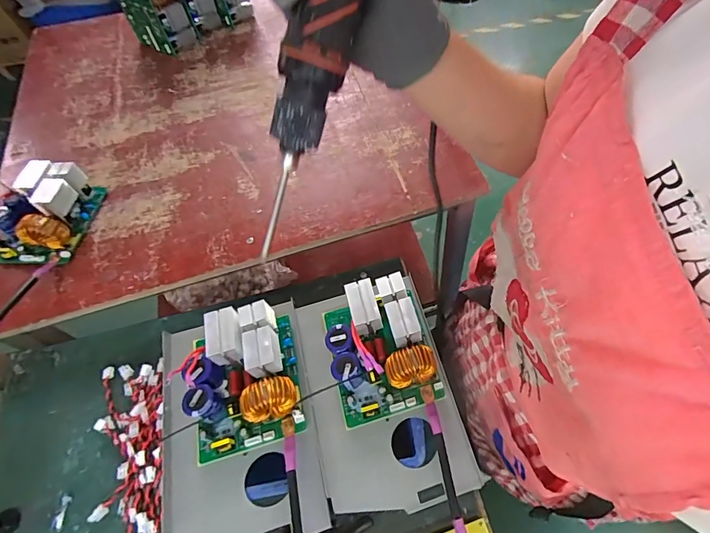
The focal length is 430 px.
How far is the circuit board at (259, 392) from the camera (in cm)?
49.7
